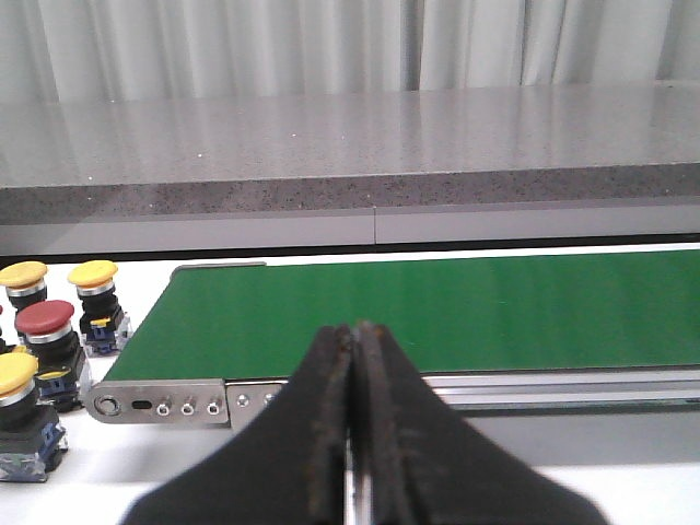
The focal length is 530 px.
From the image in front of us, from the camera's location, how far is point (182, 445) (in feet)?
1.178

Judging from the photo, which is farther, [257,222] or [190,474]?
[257,222]

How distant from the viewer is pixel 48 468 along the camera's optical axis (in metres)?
0.339

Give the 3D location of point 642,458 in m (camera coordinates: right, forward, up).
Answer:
(0.178, 0.330, -0.135)

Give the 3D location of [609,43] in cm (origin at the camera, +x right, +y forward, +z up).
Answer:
(47.0, 98.2, 35.4)

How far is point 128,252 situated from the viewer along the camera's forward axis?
64.0 centimetres

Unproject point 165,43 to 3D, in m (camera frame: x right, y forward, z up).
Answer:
(-0.344, 1.003, 0.362)

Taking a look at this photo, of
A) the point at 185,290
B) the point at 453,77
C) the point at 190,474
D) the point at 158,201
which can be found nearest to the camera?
the point at 190,474

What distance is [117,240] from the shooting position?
0.631 metres

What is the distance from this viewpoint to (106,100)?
1.053 metres

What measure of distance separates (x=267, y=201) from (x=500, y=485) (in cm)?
55.4

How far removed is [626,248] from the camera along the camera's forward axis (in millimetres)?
603

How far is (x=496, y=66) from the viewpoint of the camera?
3.289 ft

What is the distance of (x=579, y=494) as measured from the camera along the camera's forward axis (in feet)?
0.199

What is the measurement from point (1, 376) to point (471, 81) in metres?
0.902

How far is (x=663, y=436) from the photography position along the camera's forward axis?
34.4cm

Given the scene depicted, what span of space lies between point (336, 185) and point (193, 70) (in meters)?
0.584

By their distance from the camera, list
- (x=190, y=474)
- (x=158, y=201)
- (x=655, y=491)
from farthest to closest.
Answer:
(x=158, y=201) > (x=655, y=491) > (x=190, y=474)

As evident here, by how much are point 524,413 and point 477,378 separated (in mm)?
85

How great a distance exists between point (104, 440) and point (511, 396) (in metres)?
0.270

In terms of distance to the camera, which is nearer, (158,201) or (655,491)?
(655,491)

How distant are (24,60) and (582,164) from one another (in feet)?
3.250

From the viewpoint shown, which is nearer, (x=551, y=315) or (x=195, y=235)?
(x=551, y=315)
